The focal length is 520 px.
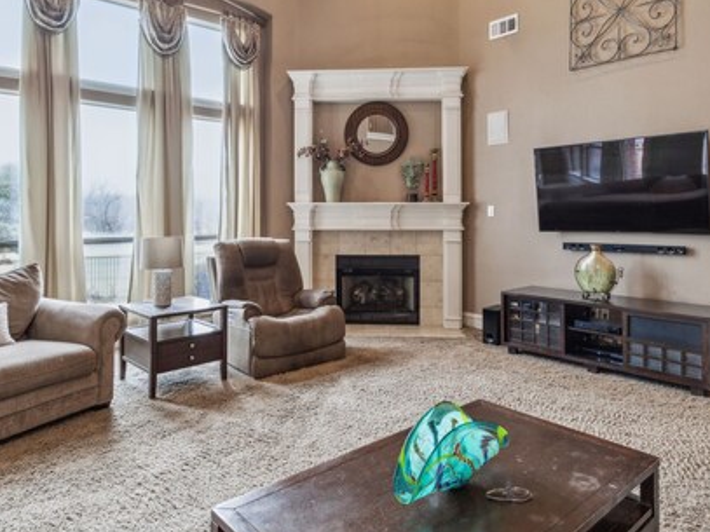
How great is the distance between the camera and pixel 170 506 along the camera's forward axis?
2239 millimetres

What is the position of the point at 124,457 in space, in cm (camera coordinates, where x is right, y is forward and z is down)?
(-115, 266, 95)

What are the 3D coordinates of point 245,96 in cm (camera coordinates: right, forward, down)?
(-122, 562, -188)

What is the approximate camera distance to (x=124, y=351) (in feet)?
12.5

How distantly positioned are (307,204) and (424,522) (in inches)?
171

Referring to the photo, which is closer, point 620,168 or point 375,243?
point 620,168

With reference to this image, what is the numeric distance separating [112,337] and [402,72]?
3.83 m

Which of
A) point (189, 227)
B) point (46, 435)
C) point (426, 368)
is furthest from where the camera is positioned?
point (189, 227)

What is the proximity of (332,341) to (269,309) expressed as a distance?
625 mm

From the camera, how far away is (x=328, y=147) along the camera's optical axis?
5640mm

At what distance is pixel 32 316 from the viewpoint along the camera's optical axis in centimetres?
334

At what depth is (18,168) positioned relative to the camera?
4.13 metres

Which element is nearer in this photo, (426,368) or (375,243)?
(426,368)

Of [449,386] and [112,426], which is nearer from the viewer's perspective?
[112,426]

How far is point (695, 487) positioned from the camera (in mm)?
2406

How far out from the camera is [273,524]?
136cm

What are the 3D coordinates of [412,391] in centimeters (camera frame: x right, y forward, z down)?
(39, 366, 85)

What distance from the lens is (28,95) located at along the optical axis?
4.09 meters

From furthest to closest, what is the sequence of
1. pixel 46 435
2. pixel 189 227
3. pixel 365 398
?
pixel 189 227, pixel 365 398, pixel 46 435

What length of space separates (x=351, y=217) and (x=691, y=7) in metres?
3.41

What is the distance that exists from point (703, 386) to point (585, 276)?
3.51 feet

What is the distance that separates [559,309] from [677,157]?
145 cm

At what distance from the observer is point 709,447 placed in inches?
111
